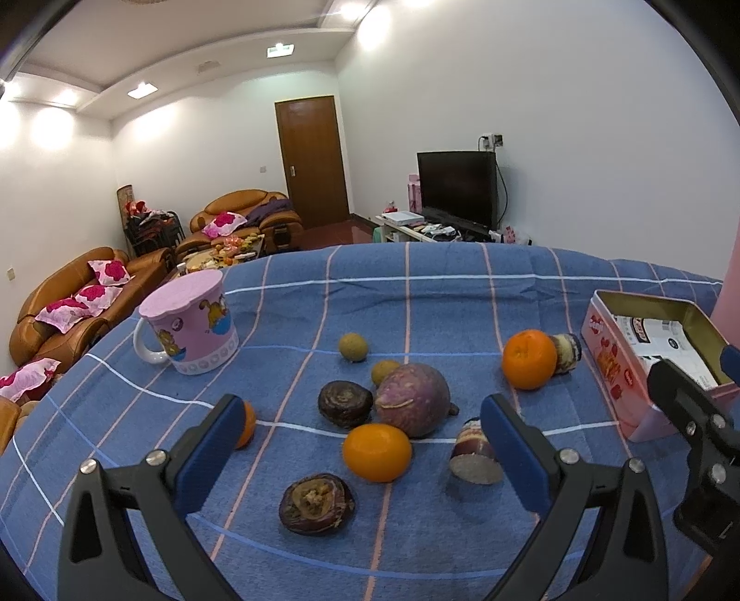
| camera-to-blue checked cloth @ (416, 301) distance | 29.1 centimeters |
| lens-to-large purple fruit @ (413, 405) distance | 15.6 centimeters |
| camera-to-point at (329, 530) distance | 11.3 centimeters |
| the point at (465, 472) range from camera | 13.3 centimeters |
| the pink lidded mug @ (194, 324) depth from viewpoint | 23.7 centimeters |
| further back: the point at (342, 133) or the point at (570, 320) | The point at (342, 133) |
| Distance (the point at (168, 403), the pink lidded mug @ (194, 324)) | 8.3 centimeters |
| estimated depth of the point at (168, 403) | 21.8 centimeters |
